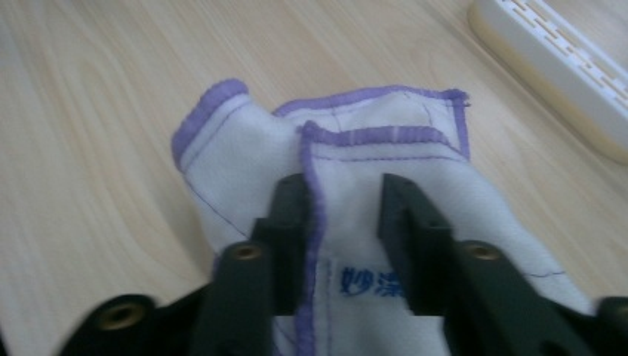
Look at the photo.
**how much further is the surface at [597, 192] than the surface at [139, 86] from the cam**
approximately 1.2 inches

**how much further is the surface at [99, 52] than the surface at [271, 156] from the cam**
approximately 2.0 inches

**how much further is the surface at [436, 20] than the surface at [113, 195] from the cam**
approximately 3.8 inches

**How far is the surface at [139, 86] to the surface at [325, 37]?**
approximately 4.5 inches

**So how far away from us is the surface at [325, 37] in this picture?**
approximately 8.1 inches

